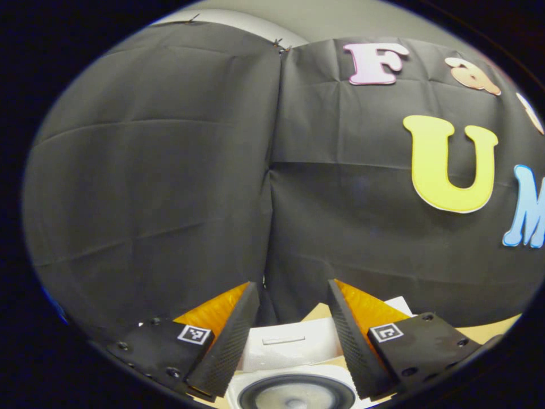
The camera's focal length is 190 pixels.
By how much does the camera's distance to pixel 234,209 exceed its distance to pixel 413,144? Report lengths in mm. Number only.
242

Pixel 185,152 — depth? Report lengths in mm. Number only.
512

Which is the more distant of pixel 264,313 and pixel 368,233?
pixel 264,313

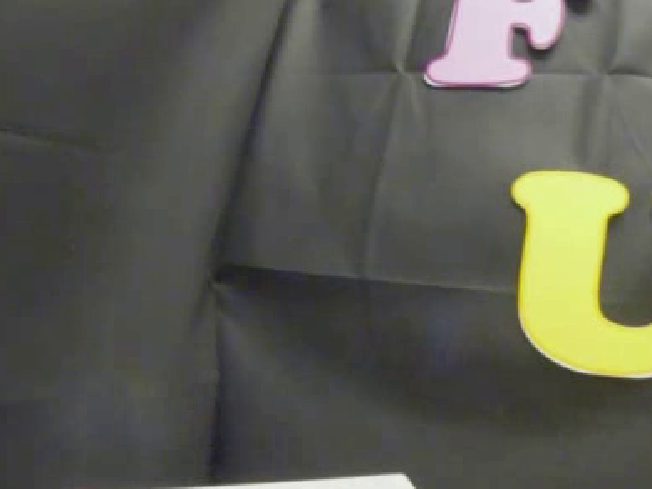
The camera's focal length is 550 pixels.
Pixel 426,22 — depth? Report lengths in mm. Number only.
927

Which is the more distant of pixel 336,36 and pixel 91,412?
pixel 336,36

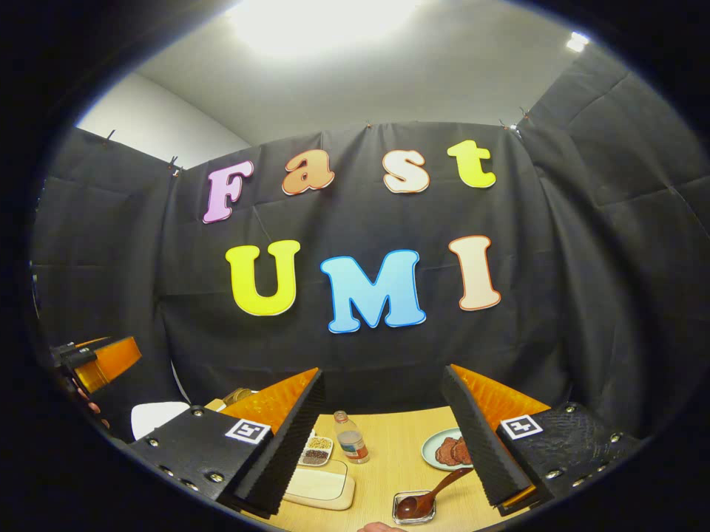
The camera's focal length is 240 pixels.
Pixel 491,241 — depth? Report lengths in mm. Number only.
810

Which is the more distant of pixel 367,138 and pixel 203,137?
pixel 203,137

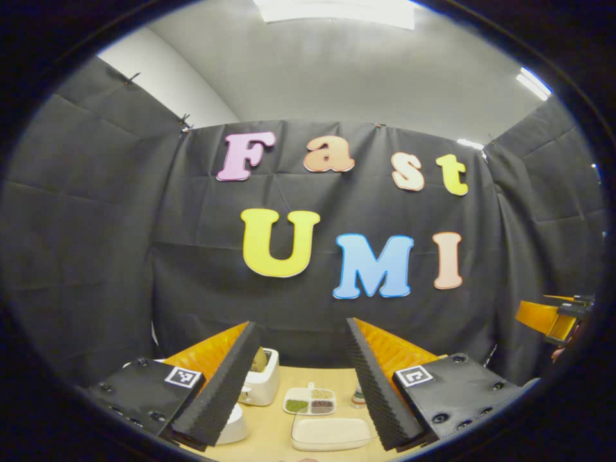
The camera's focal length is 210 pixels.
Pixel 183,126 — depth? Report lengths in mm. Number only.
850

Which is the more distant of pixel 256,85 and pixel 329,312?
pixel 256,85

